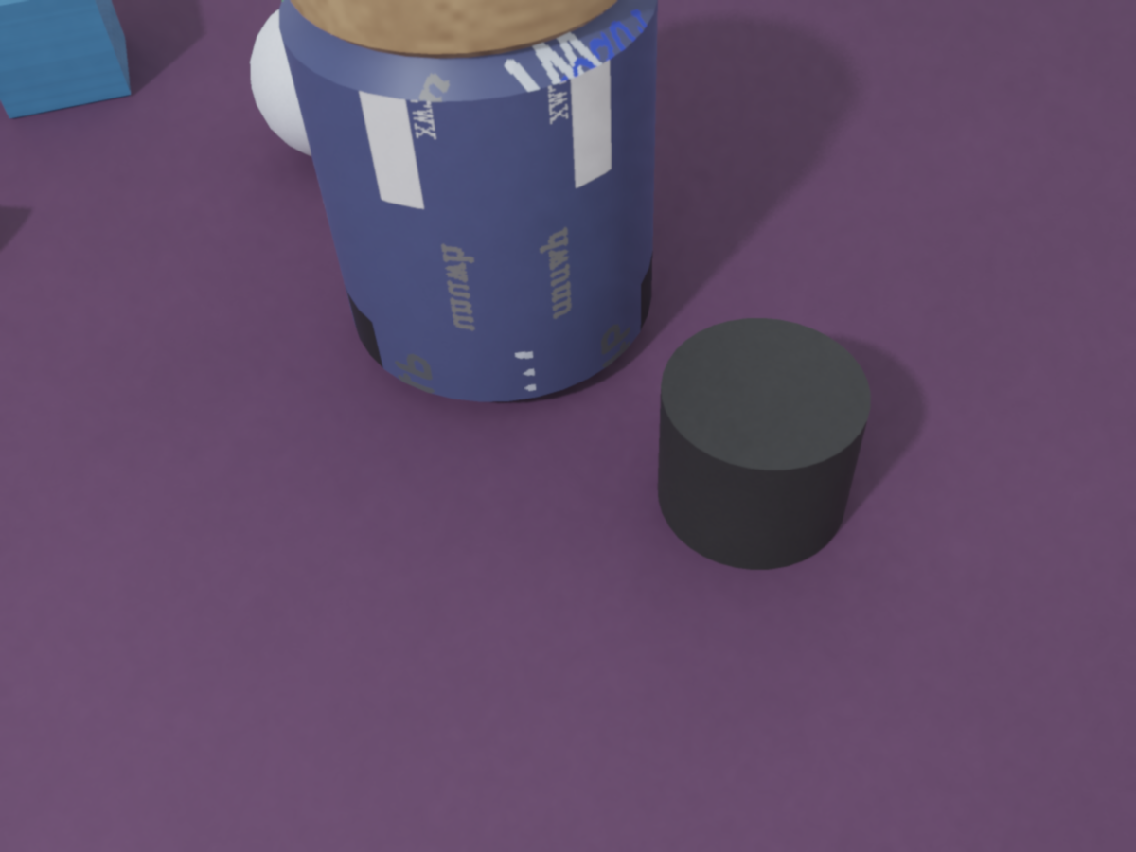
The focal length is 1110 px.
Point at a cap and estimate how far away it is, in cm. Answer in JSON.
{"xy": [759, 441], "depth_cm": 19.5}
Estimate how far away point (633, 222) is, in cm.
22.3
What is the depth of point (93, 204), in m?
0.299
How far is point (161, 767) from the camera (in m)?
0.192
